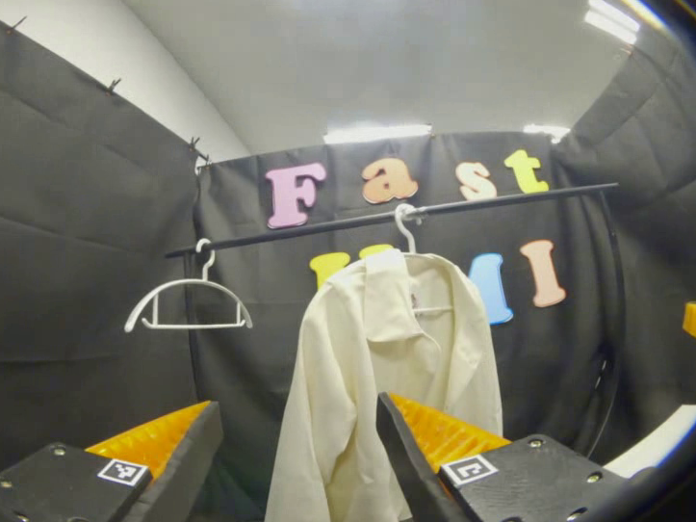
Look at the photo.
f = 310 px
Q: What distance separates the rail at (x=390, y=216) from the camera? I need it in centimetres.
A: The camera is 54.4 centimetres from the rail at (x=390, y=216).
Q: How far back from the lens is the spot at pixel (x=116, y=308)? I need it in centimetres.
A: 77.8 centimetres.
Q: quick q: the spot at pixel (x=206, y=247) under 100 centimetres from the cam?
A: yes
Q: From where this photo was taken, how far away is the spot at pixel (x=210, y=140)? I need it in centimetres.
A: Looks like 201.5 centimetres.
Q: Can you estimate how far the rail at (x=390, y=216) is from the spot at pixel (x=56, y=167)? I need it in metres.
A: They're about 0.985 metres apart.
